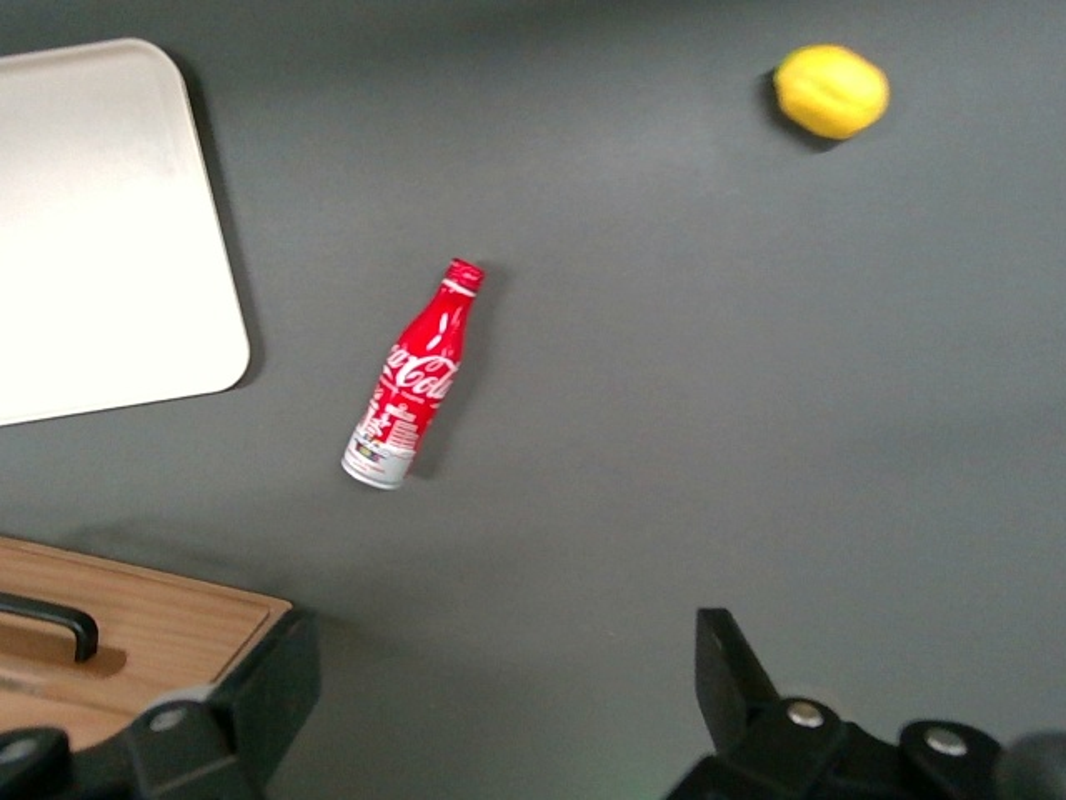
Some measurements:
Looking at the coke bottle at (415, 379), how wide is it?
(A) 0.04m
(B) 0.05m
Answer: (B) 0.05m
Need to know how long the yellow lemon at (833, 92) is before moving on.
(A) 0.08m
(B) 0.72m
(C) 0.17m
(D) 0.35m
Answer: (A) 0.08m
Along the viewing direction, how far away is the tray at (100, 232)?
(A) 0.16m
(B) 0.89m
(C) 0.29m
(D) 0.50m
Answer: (D) 0.50m
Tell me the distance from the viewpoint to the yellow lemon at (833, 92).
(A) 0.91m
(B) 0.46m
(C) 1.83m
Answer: (B) 0.46m
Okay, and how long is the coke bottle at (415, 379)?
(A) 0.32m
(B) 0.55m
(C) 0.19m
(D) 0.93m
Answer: (C) 0.19m
